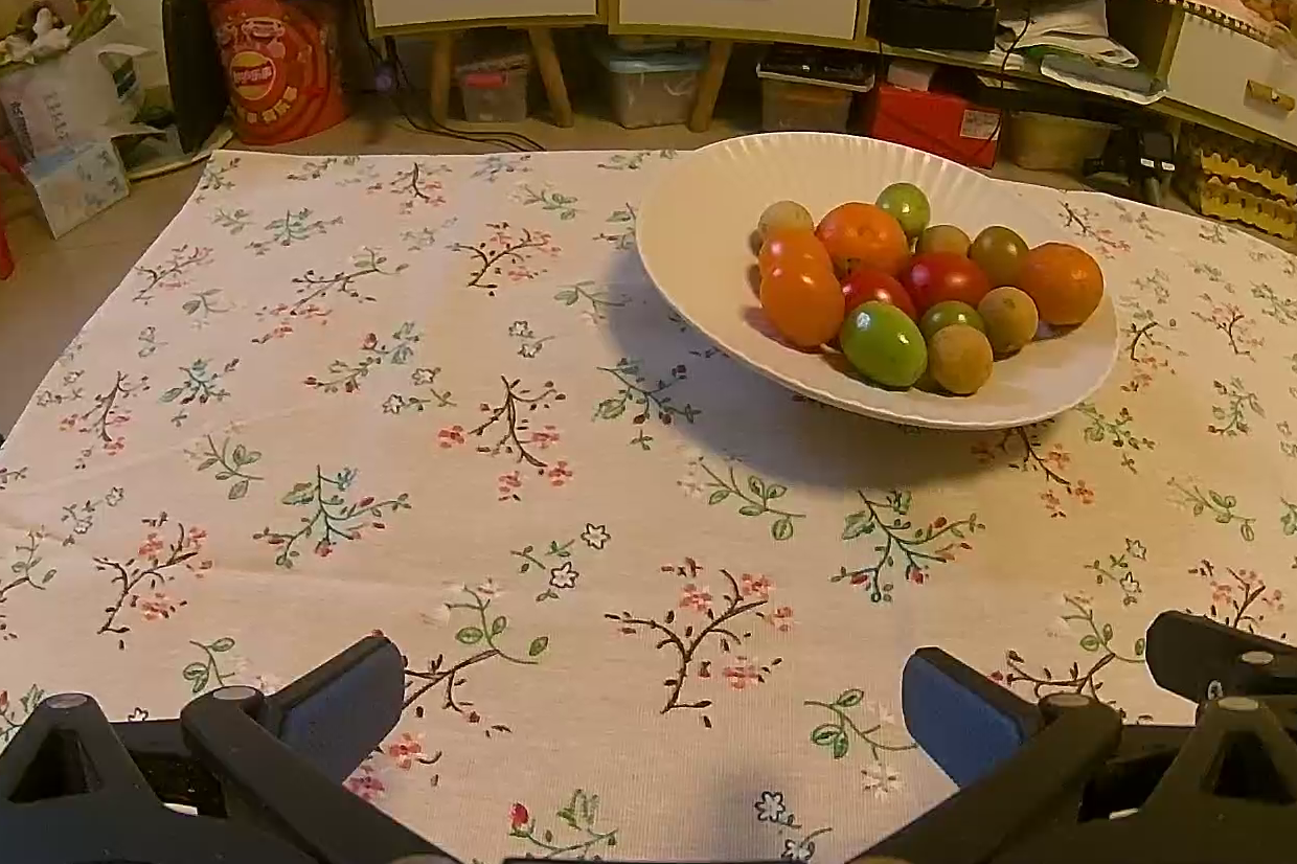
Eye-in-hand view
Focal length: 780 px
Which is closer to where the photo was taken from, the white plate or the green tomato at pixel 883,341? -> The green tomato is in front.
I want to know how far the brownish tomato at pixel 865,285 is from the camera. -> The brownish tomato at pixel 865,285 sits about 12 inches away.
How far would I have to move to get from the orange tomato at pixel 1063,280 to the green tomato at pixel 883,341 in a straight line? -> Just about 4 inches.
